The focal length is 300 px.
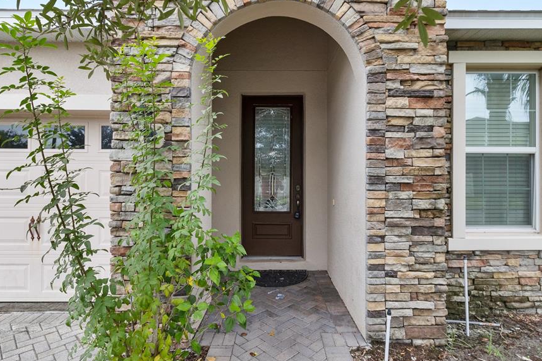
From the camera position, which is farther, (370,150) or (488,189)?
(488,189)

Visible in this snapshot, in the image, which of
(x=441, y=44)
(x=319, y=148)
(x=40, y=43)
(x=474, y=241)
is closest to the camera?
(x=40, y=43)

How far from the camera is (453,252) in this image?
9.60 feet

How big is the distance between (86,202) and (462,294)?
409 cm

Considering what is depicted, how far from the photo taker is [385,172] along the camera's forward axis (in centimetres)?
236

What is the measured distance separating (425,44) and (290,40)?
10.9 feet

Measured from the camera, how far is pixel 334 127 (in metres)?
3.57

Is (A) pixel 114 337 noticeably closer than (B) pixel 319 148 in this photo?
Yes

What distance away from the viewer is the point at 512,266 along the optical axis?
2.93m

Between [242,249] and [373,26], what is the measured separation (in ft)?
6.58

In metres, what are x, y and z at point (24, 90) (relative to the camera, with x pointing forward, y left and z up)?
(3.27, 2.70, 0.98)

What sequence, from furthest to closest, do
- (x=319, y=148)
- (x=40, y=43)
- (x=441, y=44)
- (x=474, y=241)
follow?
(x=319, y=148) > (x=474, y=241) > (x=441, y=44) > (x=40, y=43)

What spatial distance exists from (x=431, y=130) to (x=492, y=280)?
177cm

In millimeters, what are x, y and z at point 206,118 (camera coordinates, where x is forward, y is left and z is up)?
(2568, 562, 538)

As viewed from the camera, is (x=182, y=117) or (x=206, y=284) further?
(x=182, y=117)

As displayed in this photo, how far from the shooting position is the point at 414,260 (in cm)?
236

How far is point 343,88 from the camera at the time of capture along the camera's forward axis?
10.3 feet

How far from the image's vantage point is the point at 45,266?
3.37 meters

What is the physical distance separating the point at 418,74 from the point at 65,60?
349 centimetres

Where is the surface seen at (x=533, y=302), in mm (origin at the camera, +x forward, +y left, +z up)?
(2917, -2627, -1219)

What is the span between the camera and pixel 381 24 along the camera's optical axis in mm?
2335

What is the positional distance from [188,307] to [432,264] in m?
1.89

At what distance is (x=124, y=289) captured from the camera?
7.87 ft
